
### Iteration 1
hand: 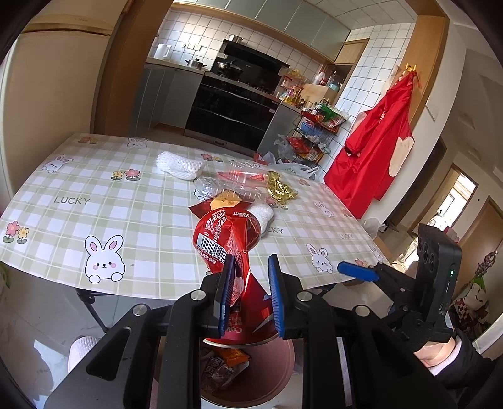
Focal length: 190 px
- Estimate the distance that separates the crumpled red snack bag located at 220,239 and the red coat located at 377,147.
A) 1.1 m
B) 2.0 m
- A)
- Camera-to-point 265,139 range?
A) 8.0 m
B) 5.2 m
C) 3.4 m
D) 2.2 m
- D)
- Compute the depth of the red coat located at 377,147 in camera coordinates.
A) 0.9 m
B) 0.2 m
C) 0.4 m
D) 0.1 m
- A)
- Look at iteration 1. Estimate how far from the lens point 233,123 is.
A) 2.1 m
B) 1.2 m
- A)
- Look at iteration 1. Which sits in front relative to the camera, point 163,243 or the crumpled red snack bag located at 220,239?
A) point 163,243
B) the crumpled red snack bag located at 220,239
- B)

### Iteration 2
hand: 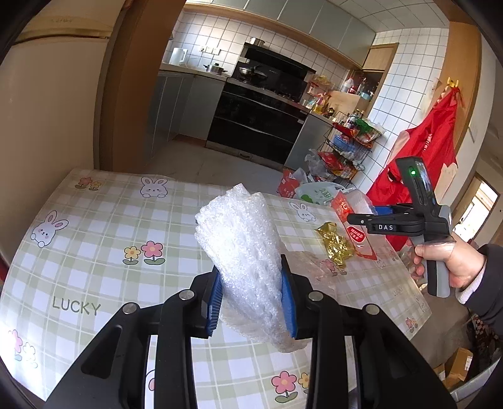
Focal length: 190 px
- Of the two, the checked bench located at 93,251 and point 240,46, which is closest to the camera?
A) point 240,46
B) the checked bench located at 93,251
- B)

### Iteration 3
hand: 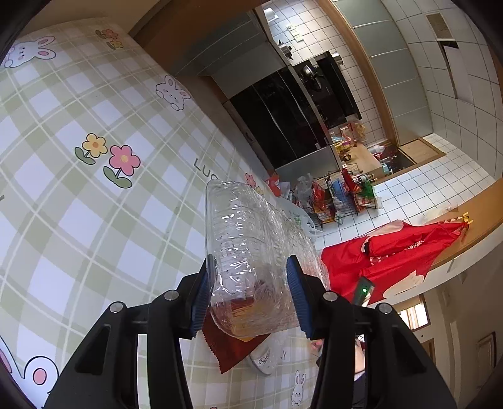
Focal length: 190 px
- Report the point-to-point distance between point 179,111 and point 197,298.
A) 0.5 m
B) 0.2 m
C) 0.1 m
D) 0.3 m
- D)
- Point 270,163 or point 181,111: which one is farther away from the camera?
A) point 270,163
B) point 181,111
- A)
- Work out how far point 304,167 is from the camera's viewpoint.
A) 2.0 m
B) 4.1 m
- A)
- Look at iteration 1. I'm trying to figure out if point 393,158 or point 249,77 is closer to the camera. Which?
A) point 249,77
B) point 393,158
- B)
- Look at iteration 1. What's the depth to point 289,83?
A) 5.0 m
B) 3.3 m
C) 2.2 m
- C)
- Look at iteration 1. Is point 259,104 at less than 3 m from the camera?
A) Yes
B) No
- A)
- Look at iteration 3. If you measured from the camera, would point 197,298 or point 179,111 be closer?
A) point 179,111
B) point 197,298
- B)
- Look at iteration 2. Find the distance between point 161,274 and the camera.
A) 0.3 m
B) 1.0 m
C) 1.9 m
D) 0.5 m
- A)
